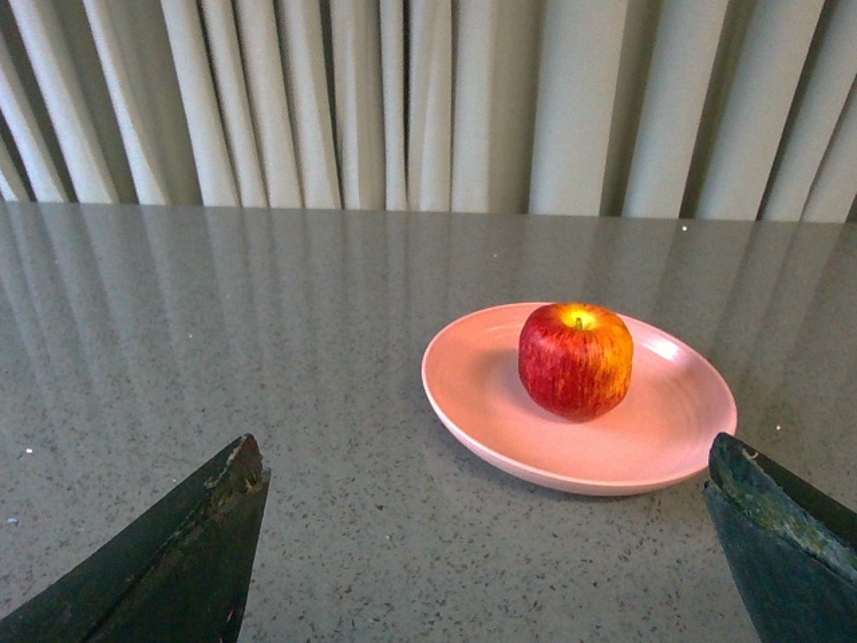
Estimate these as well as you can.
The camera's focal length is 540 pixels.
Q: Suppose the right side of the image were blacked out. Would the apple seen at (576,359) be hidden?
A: yes
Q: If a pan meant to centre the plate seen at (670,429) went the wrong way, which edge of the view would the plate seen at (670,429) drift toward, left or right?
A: right
